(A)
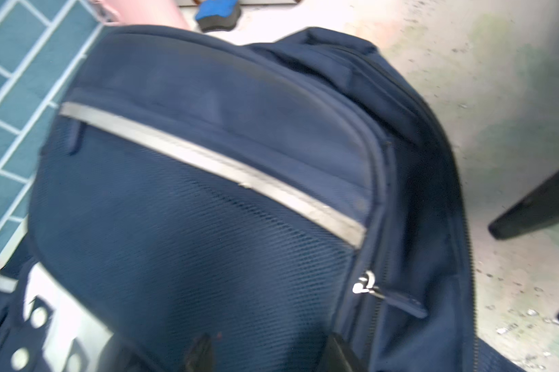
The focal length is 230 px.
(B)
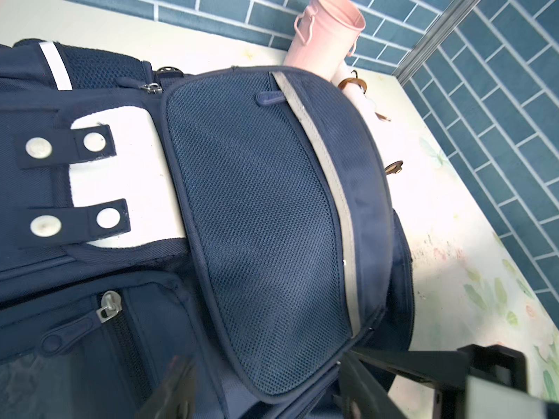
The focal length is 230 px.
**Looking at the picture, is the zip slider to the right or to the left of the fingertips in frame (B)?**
left

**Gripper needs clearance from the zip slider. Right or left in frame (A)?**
left

